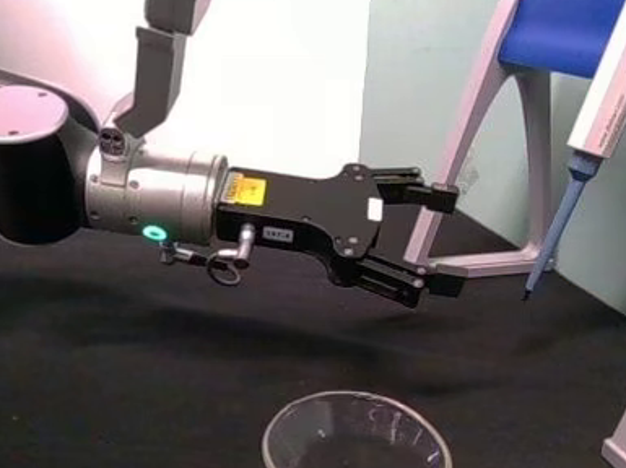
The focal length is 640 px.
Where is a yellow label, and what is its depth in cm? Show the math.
Location: (246, 190)
Edges: (227, 185), (265, 195)
Span in pixels = √((265 − 227)² + (195 − 185)²) = 39 px
Real span ≈ 2.3 cm
Depth = focal length × real span / span in pixels = 640 × 2.3 / 39 = 37.7 cm
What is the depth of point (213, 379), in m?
0.434
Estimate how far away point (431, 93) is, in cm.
86.8
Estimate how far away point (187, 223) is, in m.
0.372
